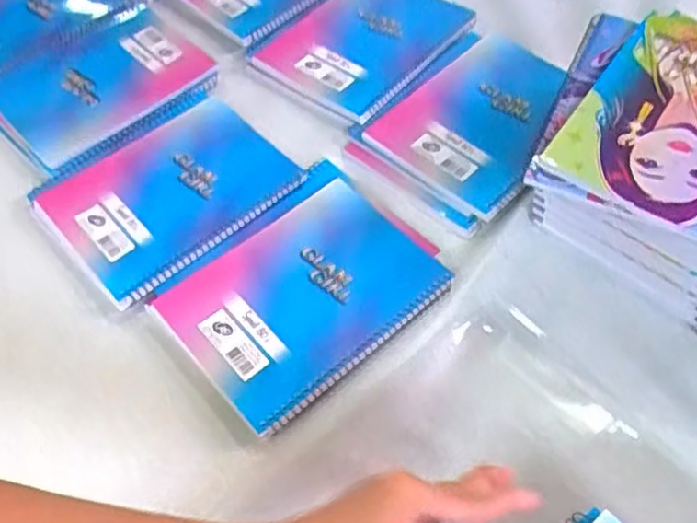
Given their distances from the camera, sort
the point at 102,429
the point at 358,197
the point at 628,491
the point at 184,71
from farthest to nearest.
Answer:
1. the point at 184,71
2. the point at 358,197
3. the point at 102,429
4. the point at 628,491

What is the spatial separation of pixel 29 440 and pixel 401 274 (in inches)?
12.61

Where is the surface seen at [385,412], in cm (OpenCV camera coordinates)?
(2.7, 11.0, 50.2)

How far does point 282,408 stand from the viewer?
0.49 meters

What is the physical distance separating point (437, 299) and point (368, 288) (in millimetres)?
56

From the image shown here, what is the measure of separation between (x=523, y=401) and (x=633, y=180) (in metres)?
0.18

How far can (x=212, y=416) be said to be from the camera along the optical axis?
51.3cm

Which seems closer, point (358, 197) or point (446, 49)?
point (358, 197)

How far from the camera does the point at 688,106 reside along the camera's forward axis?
1.711 ft

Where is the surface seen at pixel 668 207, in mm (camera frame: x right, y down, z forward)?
(220, -37, 474)

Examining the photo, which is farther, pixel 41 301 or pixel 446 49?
pixel 446 49

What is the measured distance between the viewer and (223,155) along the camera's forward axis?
640mm

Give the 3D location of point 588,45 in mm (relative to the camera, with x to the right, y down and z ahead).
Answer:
(199, -179, 571)

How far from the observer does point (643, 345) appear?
533 millimetres

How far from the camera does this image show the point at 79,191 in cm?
61.7

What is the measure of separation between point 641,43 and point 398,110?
0.731ft

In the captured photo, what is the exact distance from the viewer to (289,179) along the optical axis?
0.62 metres

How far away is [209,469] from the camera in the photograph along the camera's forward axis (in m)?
0.50

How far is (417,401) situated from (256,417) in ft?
0.39

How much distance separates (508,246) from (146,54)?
0.43 meters

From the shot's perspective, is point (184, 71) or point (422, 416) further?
point (184, 71)

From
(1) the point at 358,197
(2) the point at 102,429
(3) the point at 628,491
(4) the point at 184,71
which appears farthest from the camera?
(4) the point at 184,71

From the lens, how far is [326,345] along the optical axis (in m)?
0.53
